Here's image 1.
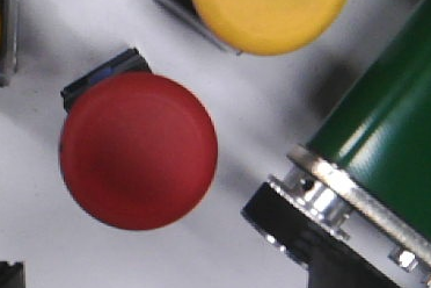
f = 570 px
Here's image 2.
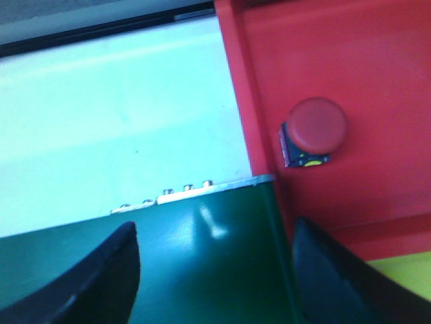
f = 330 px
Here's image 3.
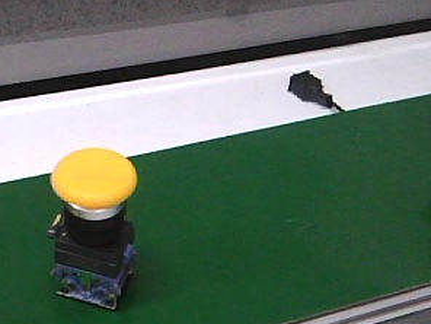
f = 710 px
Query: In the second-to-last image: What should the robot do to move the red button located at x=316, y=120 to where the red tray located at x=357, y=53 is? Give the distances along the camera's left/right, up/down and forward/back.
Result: Right: 6.3 cm, up: 6.9 cm and forward: 8.6 cm
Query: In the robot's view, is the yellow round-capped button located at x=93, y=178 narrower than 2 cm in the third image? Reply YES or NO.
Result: NO
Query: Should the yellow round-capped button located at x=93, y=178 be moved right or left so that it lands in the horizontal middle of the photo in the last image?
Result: Right
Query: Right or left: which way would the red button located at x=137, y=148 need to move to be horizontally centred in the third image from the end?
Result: Right
